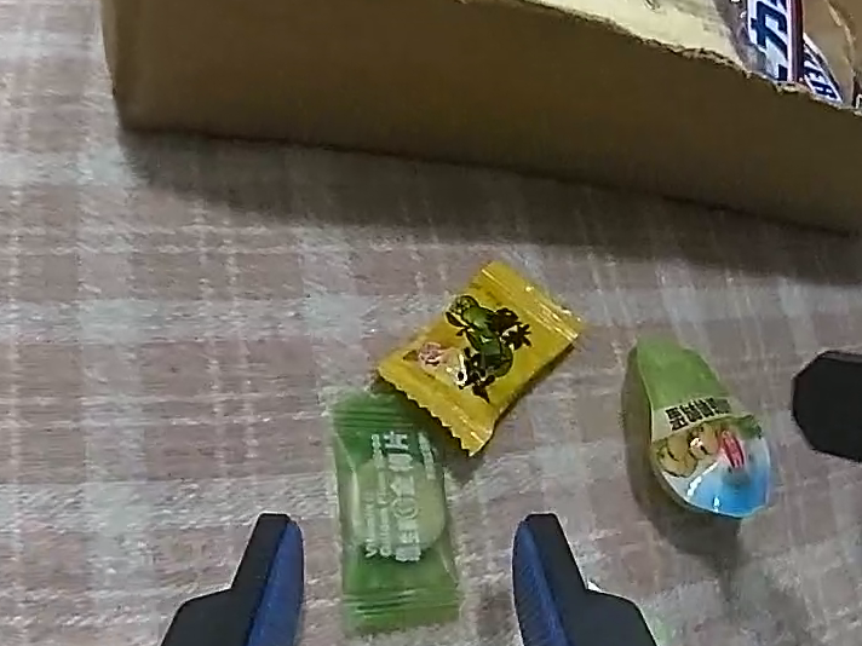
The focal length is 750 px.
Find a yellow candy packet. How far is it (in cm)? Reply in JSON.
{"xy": [499, 333], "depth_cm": 16.3}
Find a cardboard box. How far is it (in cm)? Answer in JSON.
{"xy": [237, 39], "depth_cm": 13.3}
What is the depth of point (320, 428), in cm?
15.2
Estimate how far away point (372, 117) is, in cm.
16.3
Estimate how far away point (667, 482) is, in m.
0.15
